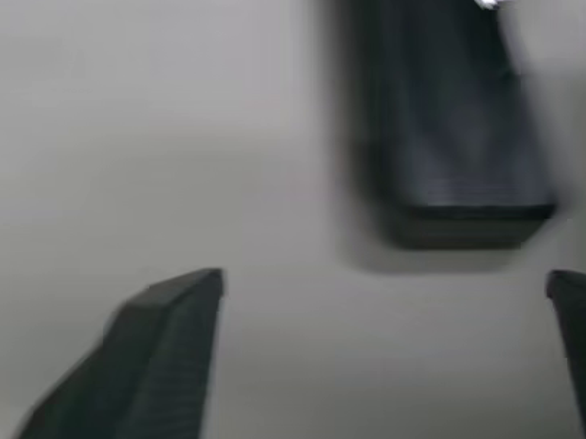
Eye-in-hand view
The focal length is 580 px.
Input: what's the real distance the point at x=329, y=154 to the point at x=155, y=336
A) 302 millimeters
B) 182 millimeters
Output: B
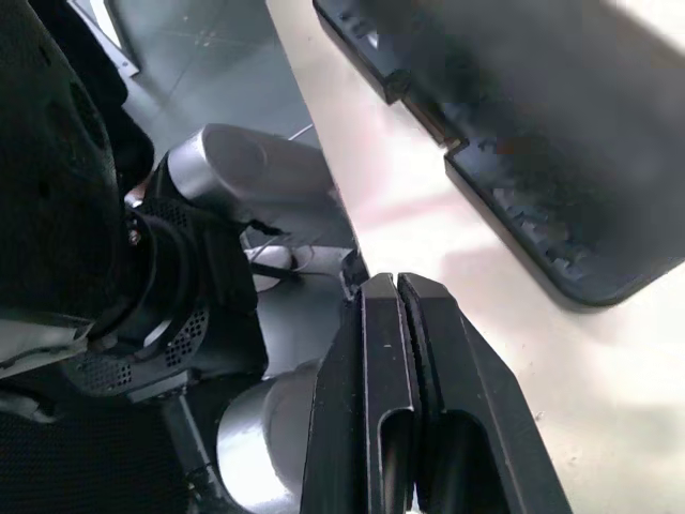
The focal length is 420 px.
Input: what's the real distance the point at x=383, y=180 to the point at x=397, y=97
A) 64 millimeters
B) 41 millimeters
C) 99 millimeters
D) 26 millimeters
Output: B
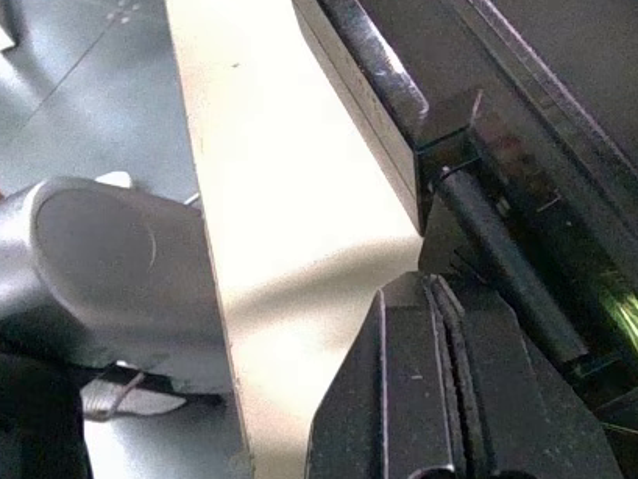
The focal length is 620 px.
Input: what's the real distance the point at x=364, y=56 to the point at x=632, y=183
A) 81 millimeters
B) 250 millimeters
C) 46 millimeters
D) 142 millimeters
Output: C
